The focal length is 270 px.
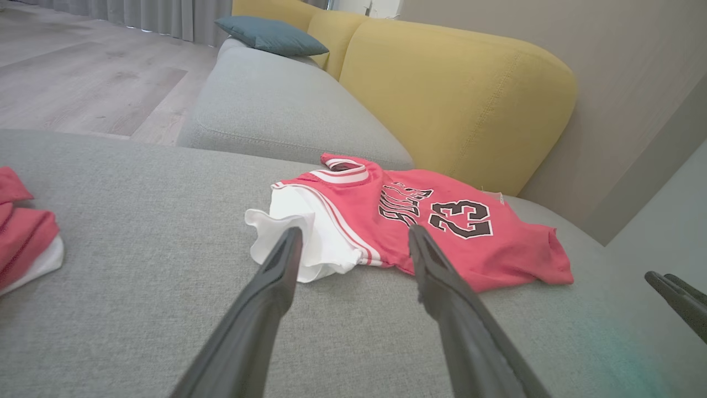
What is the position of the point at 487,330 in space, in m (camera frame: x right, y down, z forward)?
(0.032, 0.028, 0.063)

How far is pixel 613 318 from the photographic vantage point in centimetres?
32.2

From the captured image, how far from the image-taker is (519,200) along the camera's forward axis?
64.0cm

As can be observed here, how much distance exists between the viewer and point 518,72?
0.575m

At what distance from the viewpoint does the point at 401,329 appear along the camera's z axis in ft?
0.697

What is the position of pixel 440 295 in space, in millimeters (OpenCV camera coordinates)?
(24, 23, 74)

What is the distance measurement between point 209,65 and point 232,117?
215.6 cm

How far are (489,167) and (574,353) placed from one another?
520 mm

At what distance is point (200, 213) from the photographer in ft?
0.823

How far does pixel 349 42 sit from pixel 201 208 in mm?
1491

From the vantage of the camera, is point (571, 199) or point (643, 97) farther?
point (571, 199)

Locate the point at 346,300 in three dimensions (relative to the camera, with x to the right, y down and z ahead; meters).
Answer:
(-0.006, 0.073, 0.218)

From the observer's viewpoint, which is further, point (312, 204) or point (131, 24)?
point (131, 24)

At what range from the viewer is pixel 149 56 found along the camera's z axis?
75.40 inches

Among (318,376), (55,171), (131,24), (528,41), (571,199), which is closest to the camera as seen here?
(318,376)

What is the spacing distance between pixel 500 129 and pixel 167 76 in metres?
1.965

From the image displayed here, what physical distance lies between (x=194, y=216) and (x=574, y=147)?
881mm

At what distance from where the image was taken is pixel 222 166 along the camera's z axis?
34.3 cm

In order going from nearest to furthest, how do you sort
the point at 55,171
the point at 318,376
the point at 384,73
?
1. the point at 318,376
2. the point at 55,171
3. the point at 384,73

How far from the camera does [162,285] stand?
18.3 cm

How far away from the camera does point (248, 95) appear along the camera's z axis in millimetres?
644

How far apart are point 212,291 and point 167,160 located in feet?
0.707

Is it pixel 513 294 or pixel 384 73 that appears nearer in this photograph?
pixel 513 294
